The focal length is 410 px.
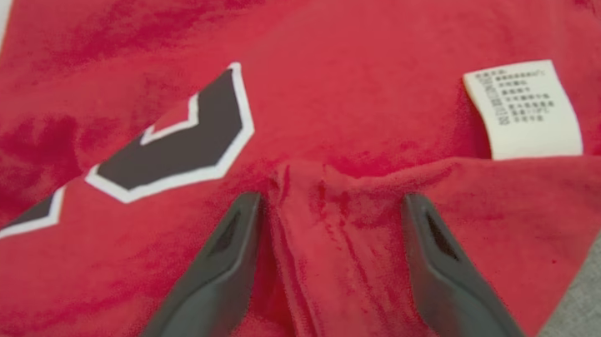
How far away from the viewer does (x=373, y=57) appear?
0.393 ft

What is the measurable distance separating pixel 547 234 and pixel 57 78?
0.147m

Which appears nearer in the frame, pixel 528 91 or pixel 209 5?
pixel 528 91

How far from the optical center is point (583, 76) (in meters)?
0.127

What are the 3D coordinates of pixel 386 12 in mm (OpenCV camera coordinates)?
(27, -50, 128)

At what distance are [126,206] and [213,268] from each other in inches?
1.12

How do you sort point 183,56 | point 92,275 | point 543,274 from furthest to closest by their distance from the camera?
point 183,56
point 543,274
point 92,275

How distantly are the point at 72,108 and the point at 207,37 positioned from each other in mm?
52

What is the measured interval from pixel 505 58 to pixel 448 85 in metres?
0.021

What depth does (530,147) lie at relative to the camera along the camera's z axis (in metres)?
0.106

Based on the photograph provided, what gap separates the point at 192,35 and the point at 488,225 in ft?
0.373

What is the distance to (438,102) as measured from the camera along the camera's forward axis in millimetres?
115

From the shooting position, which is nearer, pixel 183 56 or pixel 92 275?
pixel 92 275

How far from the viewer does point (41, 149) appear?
0.110 m

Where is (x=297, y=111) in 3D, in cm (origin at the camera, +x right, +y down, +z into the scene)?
(-0.1, -1.5, 10.9)

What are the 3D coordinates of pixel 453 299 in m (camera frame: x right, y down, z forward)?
(0.029, 0.025, 0.073)

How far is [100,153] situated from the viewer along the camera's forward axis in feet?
0.376

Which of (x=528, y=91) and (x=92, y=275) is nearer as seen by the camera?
(x=92, y=275)

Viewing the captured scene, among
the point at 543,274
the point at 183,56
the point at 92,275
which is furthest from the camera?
the point at 183,56

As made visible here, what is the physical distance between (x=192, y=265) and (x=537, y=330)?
94 millimetres

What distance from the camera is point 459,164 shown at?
0.344ft

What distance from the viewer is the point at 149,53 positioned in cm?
13.6

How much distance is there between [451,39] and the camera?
12.4 cm
